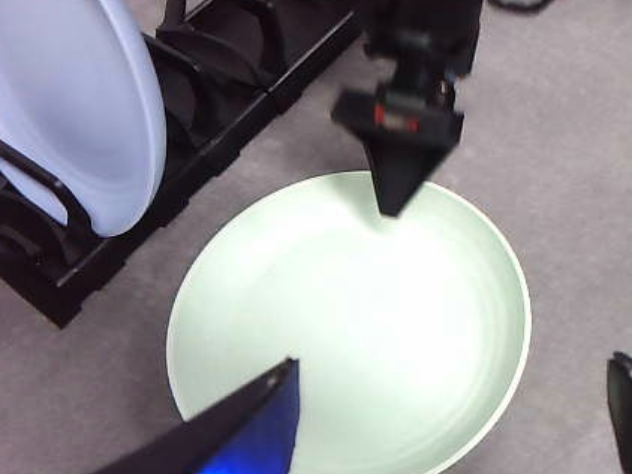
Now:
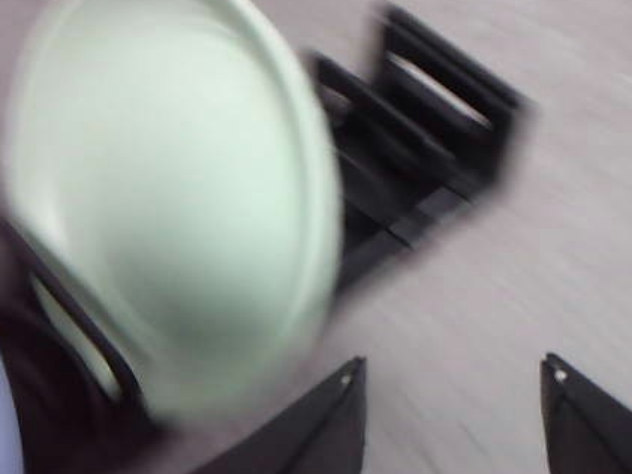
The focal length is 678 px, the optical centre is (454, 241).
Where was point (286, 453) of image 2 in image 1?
on the gripper
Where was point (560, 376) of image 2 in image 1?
on the gripper
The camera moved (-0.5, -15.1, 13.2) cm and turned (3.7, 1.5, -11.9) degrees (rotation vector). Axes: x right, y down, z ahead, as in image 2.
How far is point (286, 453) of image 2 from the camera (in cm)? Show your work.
Same point in image 1: it moves with the camera, so can't triangulate
Estimated depth: about 9.2 cm
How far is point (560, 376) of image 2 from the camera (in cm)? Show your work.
Same point in image 1: it moves with the camera, so can't triangulate
Estimated depth: about 12.0 cm
